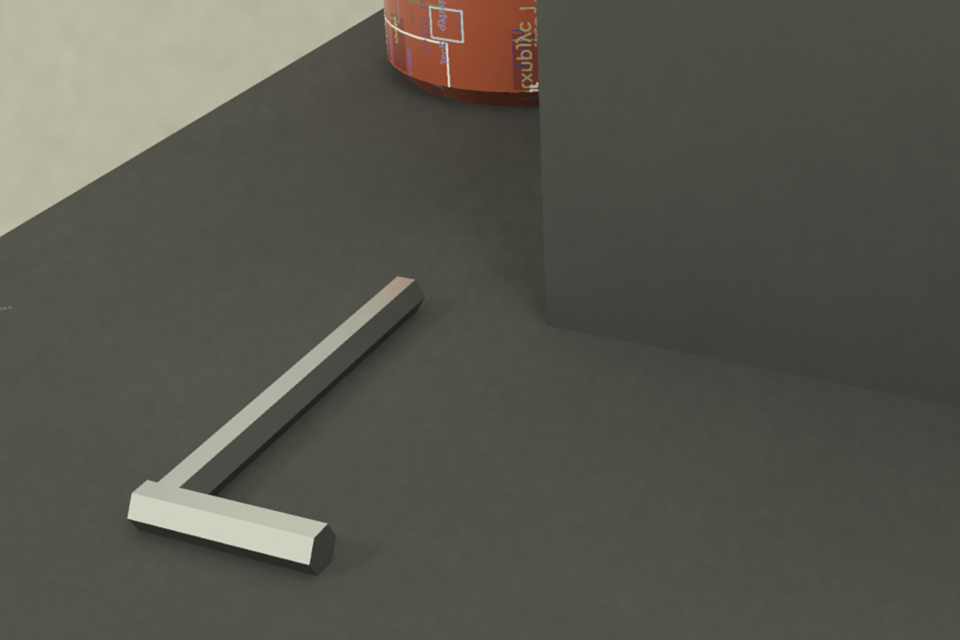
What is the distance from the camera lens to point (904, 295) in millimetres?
267

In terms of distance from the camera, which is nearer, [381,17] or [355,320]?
[355,320]

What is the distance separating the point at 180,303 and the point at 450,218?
6.7 centimetres

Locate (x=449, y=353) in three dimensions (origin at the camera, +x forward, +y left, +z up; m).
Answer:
(0.297, 0.006, -0.006)

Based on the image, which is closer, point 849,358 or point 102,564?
point 102,564

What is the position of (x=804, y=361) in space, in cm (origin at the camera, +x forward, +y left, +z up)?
(28.2, -5.9, -0.7)

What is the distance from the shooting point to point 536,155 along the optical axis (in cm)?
38.9

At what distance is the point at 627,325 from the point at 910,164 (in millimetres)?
64

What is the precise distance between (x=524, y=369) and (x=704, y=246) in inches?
1.59

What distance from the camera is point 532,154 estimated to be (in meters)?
0.390

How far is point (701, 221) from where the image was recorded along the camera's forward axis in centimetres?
28.0

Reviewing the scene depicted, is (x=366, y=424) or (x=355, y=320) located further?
(x=355, y=320)

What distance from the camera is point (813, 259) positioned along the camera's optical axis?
0.272 meters

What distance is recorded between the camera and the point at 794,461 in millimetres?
258

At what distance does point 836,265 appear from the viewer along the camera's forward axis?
0.271 meters

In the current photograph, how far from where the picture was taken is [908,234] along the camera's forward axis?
26.2 centimetres

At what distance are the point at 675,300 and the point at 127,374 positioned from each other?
10.4cm
